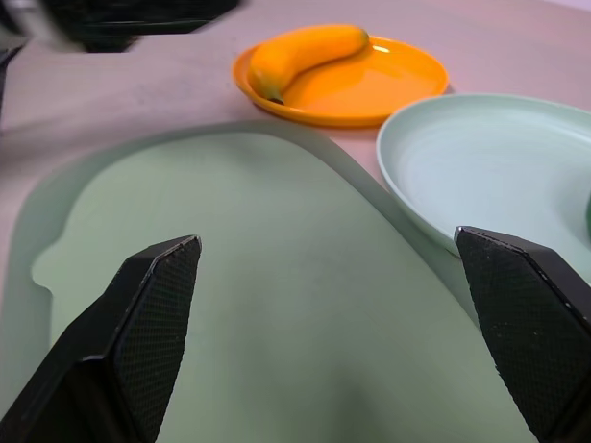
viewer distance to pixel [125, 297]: 0.067 metres
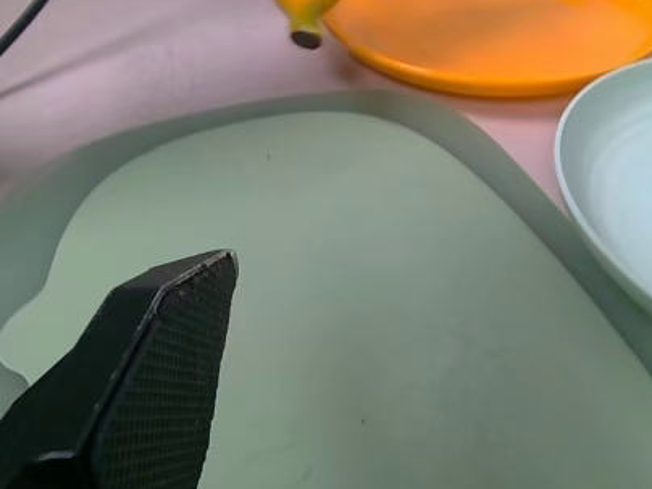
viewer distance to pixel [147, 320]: 0.074 metres
